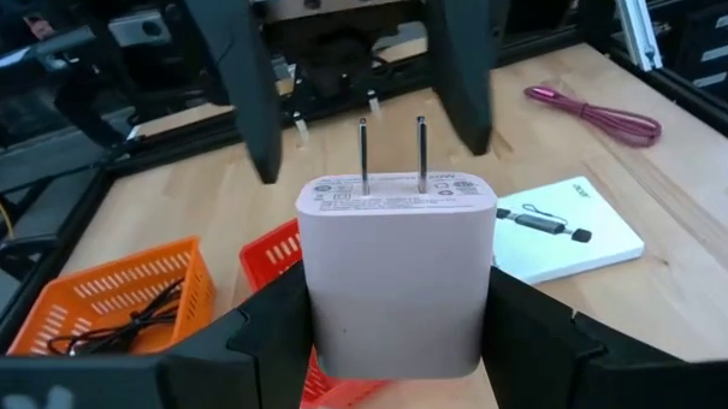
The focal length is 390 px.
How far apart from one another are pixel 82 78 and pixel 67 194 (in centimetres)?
73.1

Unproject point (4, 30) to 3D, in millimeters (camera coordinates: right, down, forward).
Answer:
(-1938, -936, 2083)

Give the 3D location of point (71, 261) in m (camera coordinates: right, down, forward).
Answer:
(-0.360, 0.070, 0.471)

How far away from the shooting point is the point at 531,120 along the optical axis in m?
0.442

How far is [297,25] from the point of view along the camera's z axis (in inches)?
5.93

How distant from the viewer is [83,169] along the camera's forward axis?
8.744 ft

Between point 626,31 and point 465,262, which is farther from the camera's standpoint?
point 626,31

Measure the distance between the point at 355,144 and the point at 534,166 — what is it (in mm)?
215

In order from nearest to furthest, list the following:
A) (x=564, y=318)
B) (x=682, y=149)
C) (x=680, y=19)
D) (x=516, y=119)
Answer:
(x=564, y=318), (x=682, y=149), (x=516, y=119), (x=680, y=19)

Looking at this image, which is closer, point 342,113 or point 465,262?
point 465,262

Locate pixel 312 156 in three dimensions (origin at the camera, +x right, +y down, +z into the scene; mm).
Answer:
(-67, -61, 505)

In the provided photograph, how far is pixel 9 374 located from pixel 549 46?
62.8 centimetres

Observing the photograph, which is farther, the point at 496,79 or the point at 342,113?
the point at 342,113

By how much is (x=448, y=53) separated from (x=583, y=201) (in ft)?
0.855

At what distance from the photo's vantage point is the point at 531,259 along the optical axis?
29.5 centimetres

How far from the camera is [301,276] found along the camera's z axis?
0.291 feet

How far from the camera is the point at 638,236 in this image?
0.989 ft

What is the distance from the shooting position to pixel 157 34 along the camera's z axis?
0.146 meters

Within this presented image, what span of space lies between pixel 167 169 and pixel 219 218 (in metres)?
0.185

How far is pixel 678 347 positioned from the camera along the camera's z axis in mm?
239

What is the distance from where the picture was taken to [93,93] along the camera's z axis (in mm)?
2418

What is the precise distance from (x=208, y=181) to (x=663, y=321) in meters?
0.503

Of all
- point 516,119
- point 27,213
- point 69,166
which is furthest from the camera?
point 69,166
